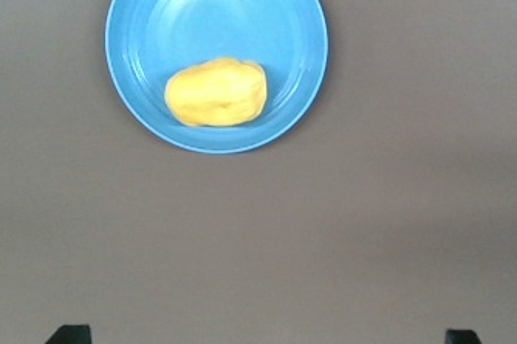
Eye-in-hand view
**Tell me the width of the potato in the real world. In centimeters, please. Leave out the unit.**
5.8

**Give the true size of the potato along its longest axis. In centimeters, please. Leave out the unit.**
8.9

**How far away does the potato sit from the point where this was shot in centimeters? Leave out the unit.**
51.7

